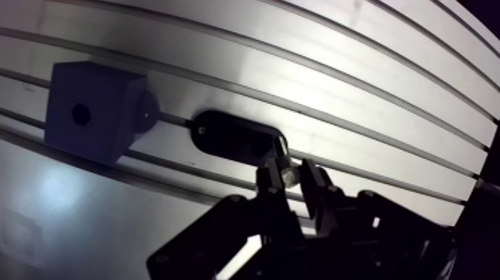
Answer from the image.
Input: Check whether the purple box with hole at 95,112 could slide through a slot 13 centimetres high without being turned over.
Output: yes
